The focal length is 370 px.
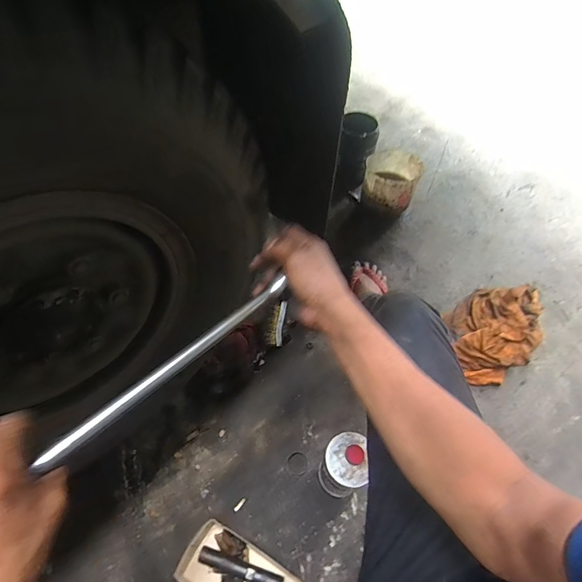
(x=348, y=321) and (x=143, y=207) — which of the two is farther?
(x=143, y=207)

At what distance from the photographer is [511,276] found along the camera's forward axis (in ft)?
3.447

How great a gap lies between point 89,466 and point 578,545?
0.793 metres

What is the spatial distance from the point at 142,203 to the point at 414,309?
0.365 m

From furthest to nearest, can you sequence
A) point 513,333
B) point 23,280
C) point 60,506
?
point 513,333, point 23,280, point 60,506

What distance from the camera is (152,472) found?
0.765m

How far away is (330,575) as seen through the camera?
67.8cm

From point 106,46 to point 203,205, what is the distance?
0.209 metres

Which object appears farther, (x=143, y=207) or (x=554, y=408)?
(x=554, y=408)

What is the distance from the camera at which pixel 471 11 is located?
45.54 inches

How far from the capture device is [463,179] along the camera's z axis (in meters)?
1.230

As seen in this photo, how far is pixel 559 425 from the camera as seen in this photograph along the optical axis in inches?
32.45

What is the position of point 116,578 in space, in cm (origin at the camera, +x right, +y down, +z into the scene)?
(-31.0, 51.1, 66.6)

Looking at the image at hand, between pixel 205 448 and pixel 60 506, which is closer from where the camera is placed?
pixel 60 506

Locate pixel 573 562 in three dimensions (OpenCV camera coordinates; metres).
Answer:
(0.182, 0.176, 0.242)

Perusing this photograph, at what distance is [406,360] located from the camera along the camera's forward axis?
1.234 feet

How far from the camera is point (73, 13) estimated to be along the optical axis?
30.2cm

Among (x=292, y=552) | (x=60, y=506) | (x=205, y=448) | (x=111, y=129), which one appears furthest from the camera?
(x=205, y=448)

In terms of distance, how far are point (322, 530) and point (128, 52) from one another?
802 millimetres

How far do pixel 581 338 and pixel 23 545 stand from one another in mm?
1122

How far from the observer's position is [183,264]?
0.594 metres

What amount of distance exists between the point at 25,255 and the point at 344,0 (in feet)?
5.251

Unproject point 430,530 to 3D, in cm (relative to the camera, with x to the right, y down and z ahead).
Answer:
(15.0, 25.6, 40.2)
